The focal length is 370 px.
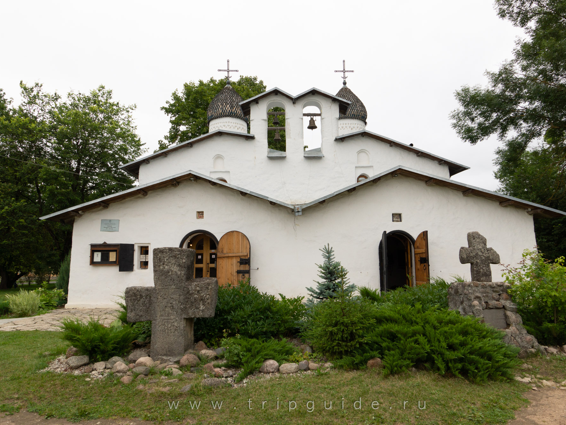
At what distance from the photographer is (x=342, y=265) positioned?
10792 millimetres

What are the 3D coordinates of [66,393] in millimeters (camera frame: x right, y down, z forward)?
(-2488, 2085, 4317)

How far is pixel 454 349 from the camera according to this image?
4642 millimetres

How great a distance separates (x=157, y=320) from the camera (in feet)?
17.8

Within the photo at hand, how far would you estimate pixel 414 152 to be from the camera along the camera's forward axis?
52.0 ft

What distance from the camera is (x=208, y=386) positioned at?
435cm

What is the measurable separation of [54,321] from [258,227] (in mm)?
5714

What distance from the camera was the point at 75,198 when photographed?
72.7 feet

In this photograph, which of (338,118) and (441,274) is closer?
(441,274)

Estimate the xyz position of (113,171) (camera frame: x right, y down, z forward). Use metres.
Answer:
(-11.37, -2.76, 25.06)

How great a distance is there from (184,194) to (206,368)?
7.33 metres

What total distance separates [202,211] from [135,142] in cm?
1692

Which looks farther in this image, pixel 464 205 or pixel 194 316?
pixel 464 205

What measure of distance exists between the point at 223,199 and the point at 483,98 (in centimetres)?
1012

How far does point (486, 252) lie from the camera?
21.0 feet

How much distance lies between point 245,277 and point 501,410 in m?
7.63

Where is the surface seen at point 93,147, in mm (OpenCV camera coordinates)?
(-12142, -4152, 24013)

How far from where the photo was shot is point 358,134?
51.0ft

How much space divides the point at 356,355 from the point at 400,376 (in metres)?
0.63

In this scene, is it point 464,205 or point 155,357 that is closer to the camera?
point 155,357

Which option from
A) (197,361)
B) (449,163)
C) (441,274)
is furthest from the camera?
(449,163)

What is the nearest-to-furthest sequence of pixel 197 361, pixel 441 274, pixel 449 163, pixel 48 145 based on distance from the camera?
pixel 197 361
pixel 441 274
pixel 449 163
pixel 48 145

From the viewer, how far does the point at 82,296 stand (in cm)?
1132
